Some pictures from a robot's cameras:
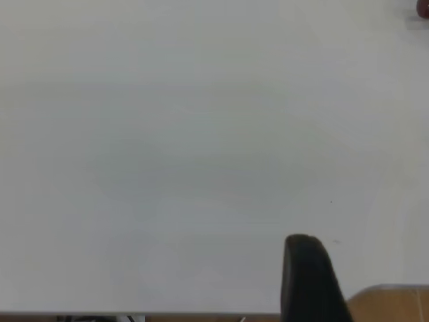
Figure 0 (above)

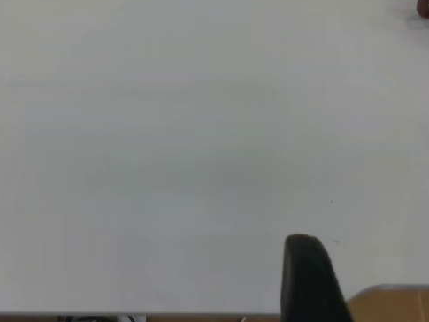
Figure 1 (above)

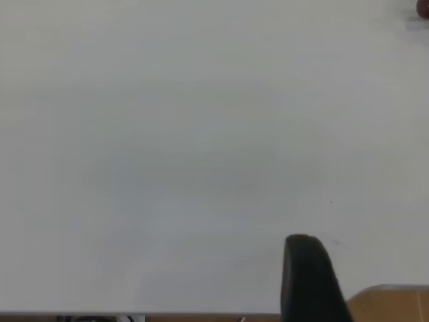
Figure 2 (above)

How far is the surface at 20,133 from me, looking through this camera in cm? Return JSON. {"estimate_cm": 51.8}
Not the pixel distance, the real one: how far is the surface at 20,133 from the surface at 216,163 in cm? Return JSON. {"estimate_cm": 19.0}
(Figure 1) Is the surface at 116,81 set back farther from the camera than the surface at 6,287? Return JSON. {"estimate": true}
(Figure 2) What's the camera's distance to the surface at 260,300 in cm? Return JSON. {"estimate_cm": 45.4}
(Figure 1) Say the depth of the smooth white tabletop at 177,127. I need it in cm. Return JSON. {"estimate_cm": 52.0}
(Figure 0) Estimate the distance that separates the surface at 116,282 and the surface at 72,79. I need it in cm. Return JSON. {"estimate_cm": 21.2}
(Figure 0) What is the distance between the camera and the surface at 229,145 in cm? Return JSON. {"estimate_cm": 51.1}
